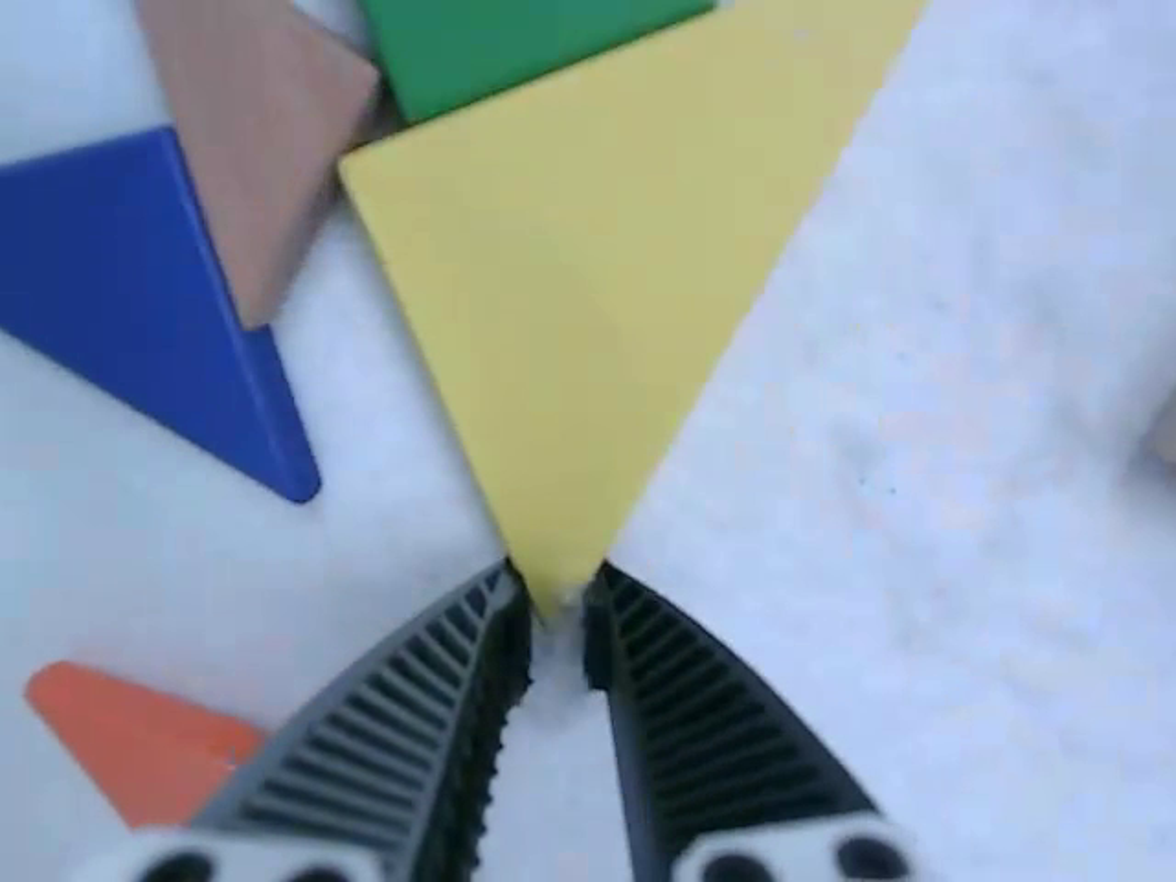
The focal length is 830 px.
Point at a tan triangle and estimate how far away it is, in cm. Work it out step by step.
Pixel: (256, 131)
Edges: (188, 167), (376, 104)
Span in the image = √((376 - 188)² + (167 - 104)²) = 198 px
Real span ≈ 2.3 cm
Depth = focal length × real span / span in the image = 830 × 2.3 / 198 = 9.6 cm
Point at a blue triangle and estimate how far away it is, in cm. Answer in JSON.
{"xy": [146, 276], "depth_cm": 10.2}
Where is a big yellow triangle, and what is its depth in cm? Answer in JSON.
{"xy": [607, 313], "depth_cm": 10.1}
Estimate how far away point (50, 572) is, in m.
0.125
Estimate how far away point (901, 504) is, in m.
0.117
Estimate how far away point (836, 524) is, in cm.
11.8
